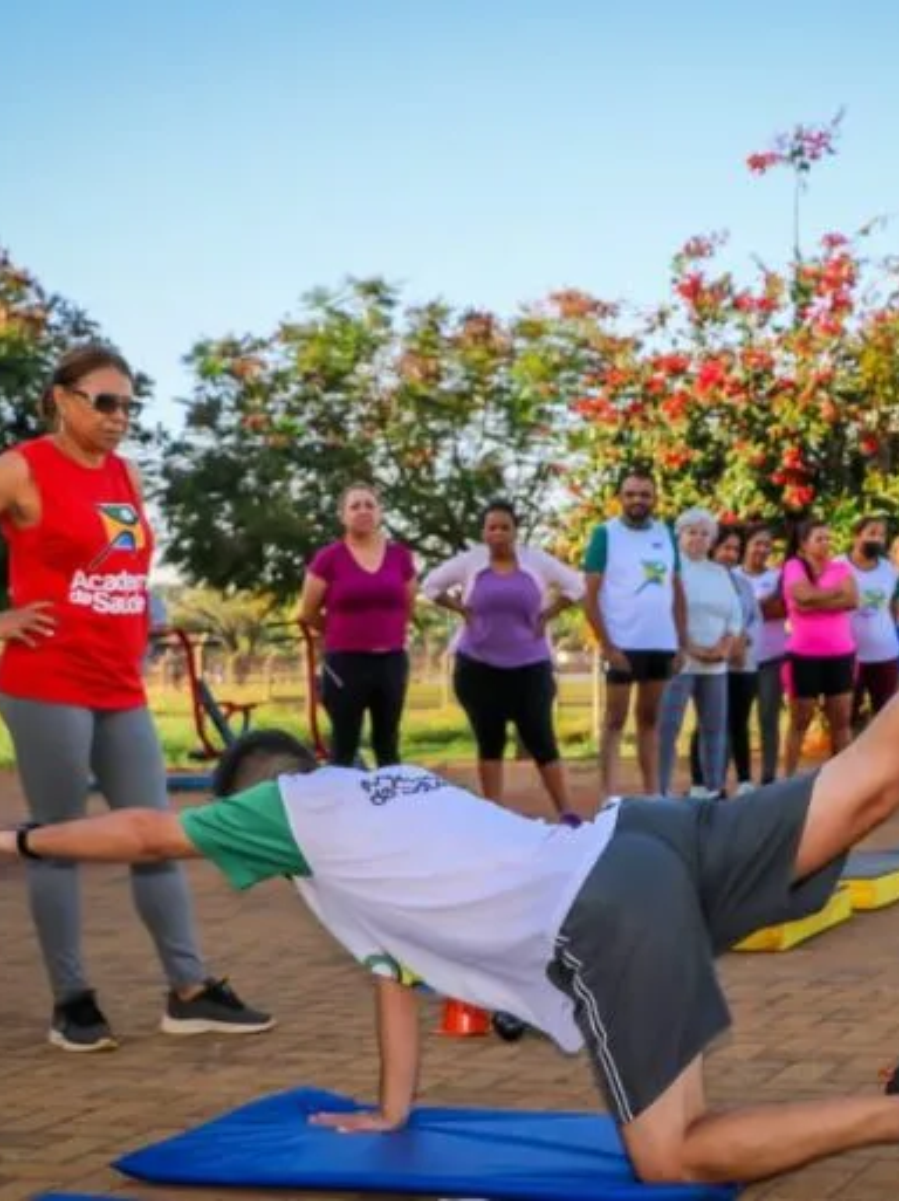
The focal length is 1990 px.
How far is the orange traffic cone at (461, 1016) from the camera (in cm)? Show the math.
Opposite edges: (439, 1019), (489, 1019)
Real size ≈ 15.3 cm
Size in pixels = 489 − 439 = 50 px
Distance = focal length × real size ÷ size in pixels = 1990 × 15.3 ÷ 50 = 608.9 cm
